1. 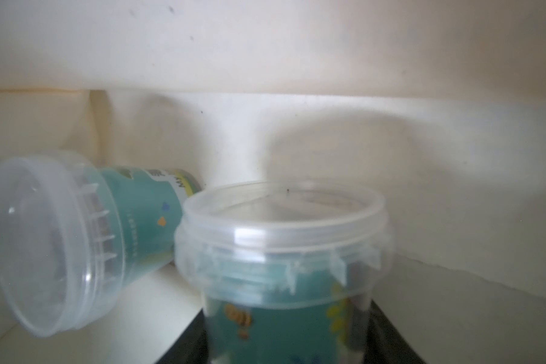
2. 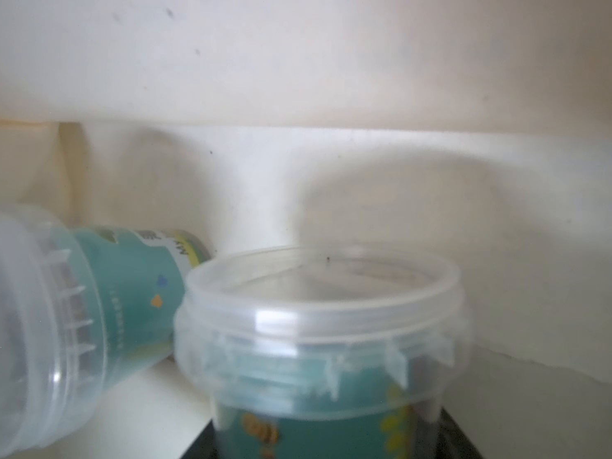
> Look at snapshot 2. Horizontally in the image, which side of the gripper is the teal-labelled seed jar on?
left
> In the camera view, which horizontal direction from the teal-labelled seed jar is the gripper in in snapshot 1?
right
